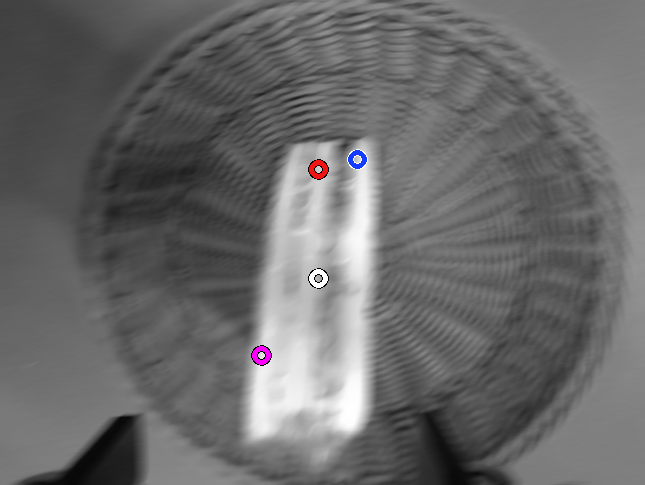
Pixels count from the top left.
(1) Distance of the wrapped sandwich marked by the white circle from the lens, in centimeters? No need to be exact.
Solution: 22
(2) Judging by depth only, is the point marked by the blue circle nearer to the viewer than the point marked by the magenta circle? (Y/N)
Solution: N
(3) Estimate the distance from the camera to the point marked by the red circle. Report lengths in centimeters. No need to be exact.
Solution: 24
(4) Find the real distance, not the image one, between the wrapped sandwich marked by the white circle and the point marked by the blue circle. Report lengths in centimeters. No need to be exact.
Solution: 7
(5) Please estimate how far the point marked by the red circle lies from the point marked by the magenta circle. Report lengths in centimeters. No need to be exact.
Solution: 10
